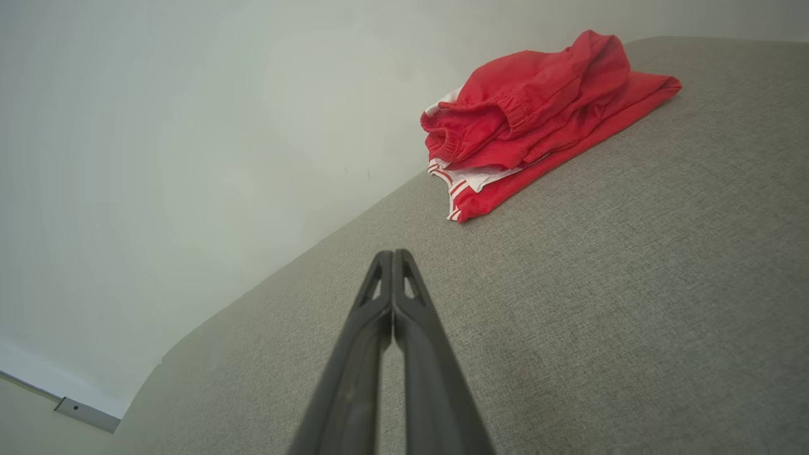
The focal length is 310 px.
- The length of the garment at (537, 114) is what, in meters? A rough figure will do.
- 0.22 meters
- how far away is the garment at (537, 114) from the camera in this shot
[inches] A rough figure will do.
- 10 inches
